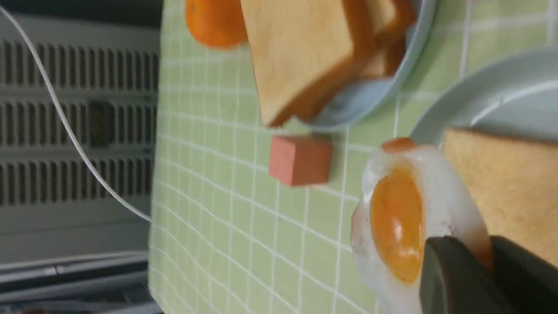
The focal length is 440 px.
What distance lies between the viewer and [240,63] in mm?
479

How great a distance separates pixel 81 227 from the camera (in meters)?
0.911

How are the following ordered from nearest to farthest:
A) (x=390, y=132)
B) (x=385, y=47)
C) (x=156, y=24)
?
1. (x=385, y=47)
2. (x=390, y=132)
3. (x=156, y=24)

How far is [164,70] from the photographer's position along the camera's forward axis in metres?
0.708

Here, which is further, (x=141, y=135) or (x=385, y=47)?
(x=141, y=135)

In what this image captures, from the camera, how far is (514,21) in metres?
0.216

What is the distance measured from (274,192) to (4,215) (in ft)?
2.184

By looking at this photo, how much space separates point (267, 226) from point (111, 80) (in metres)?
0.597

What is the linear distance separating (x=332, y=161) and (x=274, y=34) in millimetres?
104

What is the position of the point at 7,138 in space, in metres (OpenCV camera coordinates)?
(-0.499, -0.034, 0.830)

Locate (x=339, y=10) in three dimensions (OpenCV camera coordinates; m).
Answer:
(0.035, -0.084, 0.253)

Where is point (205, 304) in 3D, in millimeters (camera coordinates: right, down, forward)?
(-96, 193, 577)

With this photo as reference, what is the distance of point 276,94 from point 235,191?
0.673ft

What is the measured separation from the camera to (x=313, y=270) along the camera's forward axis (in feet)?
1.203

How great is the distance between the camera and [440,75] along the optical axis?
253 millimetres

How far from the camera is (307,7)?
28.3cm

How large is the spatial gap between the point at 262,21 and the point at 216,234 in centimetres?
29.4

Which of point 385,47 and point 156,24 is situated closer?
point 385,47

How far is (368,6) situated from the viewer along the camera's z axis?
25.4 cm

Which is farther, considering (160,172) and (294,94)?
(160,172)

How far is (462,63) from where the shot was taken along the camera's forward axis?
242mm

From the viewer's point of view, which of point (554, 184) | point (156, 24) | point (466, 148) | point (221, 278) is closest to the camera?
point (554, 184)
